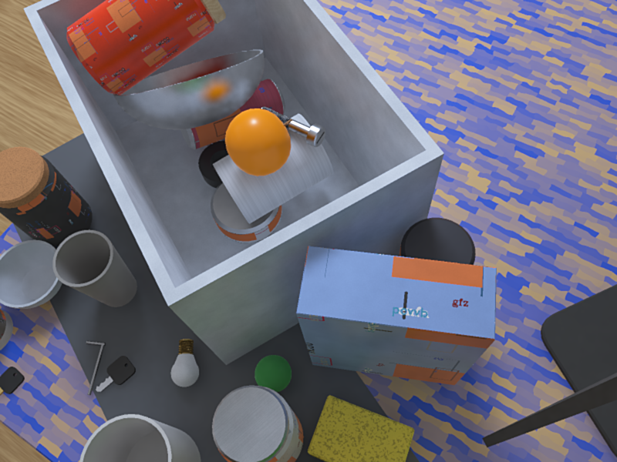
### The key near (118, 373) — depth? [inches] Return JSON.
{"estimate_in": 25}

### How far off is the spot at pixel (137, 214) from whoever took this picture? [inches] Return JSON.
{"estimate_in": 19}

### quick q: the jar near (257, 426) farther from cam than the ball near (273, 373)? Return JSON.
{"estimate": false}

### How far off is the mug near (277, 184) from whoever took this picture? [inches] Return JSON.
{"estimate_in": 24}

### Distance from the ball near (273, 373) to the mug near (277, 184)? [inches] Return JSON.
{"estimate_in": 8}

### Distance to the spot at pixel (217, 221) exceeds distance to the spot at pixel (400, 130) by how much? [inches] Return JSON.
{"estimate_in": 7}

